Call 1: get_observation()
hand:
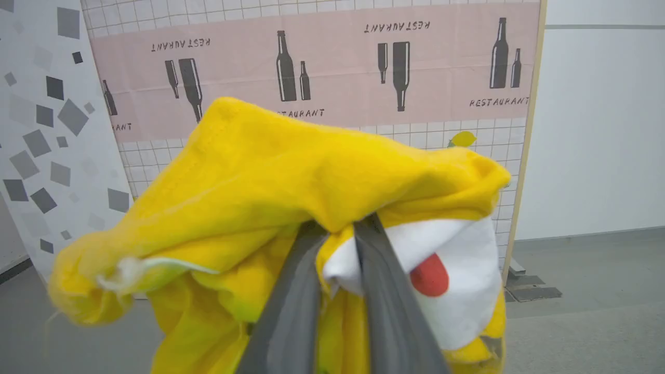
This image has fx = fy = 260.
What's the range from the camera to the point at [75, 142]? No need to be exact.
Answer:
Roughly 79 cm
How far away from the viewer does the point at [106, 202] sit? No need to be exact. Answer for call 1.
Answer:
Roughly 85 cm
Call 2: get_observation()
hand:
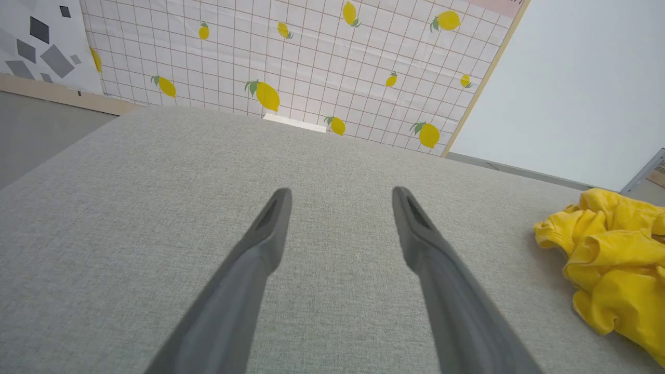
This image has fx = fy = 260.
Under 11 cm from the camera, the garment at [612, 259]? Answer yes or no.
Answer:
No
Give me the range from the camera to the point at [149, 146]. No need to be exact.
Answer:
Roughly 28 cm
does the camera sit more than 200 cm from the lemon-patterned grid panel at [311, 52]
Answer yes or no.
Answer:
No
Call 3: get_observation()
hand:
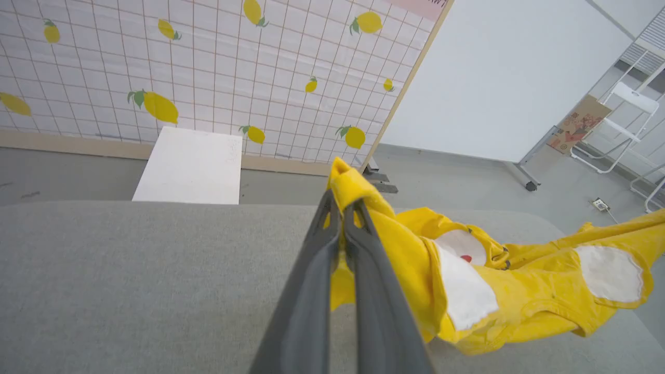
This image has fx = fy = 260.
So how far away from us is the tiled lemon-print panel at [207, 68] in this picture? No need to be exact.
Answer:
Roughly 64 cm
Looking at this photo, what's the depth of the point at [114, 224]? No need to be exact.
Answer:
Roughly 29 cm
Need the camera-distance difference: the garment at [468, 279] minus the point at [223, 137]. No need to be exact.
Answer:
Roughly -62 cm
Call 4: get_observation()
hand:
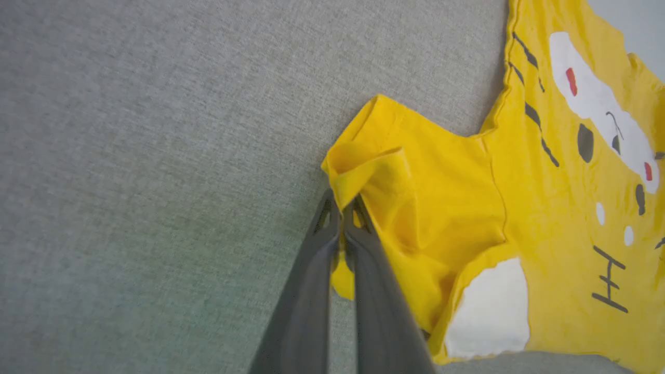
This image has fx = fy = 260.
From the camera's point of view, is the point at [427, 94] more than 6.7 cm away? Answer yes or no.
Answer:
Yes
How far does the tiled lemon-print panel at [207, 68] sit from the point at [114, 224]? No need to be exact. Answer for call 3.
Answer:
Roughly 49 cm
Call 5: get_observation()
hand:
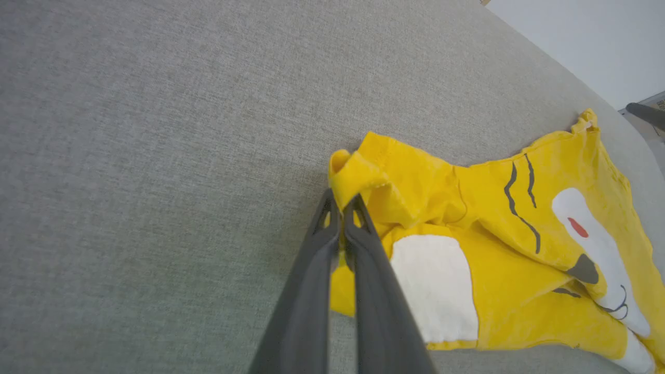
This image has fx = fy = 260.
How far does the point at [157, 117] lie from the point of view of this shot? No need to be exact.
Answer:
Roughly 13 cm
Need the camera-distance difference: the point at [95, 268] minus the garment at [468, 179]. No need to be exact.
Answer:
Roughly -8 cm
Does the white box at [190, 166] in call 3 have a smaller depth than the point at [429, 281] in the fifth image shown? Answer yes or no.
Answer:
No
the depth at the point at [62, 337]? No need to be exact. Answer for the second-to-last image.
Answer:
Roughly 8 cm
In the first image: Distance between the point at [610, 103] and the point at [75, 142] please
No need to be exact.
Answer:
Roughly 191 cm
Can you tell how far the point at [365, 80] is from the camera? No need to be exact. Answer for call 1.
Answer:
Roughly 71 cm
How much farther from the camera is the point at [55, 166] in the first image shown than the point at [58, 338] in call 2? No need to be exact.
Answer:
69 cm
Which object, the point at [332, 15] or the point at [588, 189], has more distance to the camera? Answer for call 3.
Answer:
The point at [588, 189]
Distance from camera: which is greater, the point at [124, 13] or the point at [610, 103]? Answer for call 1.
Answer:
The point at [610, 103]
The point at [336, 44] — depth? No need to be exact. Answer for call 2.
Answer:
Roughly 77 cm
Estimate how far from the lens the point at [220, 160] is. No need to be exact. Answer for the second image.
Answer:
Roughly 28 cm
